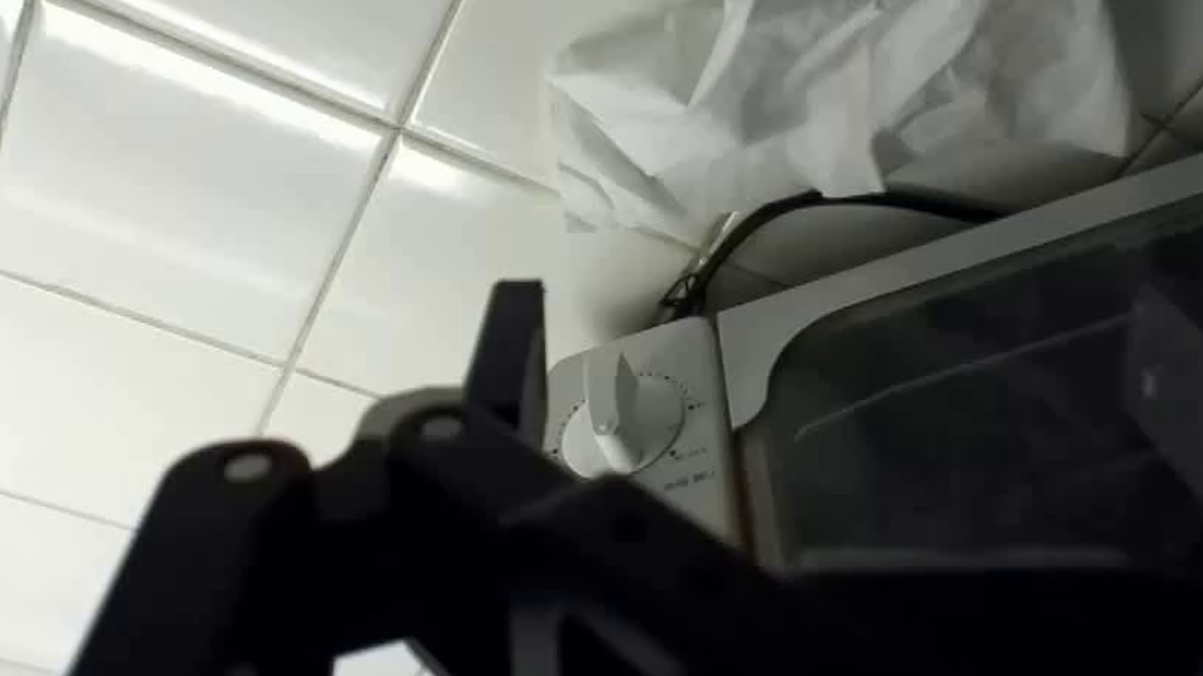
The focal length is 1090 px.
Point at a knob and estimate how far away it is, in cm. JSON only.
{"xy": [624, 424], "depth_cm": 31.4}
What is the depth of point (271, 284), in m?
0.374
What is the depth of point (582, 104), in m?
0.323
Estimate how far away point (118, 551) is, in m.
0.451
